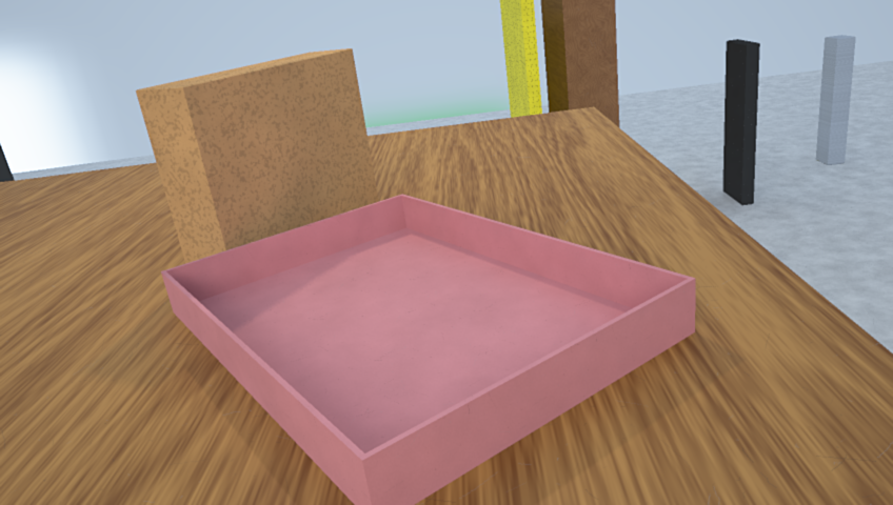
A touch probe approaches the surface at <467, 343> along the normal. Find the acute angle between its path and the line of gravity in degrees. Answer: 0
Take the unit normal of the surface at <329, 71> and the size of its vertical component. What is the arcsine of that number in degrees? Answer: 0
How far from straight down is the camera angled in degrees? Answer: 69
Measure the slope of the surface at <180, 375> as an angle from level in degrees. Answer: 0
